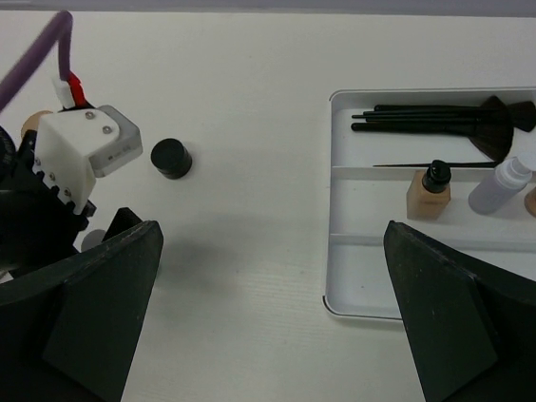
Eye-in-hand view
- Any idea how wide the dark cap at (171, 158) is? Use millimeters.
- 53 millimeters
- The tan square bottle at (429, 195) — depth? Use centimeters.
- 36.2 centimeters
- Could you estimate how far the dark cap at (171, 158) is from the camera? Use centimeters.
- 47.1 centimeters
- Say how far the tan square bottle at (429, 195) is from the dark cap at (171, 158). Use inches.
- 11.9 inches
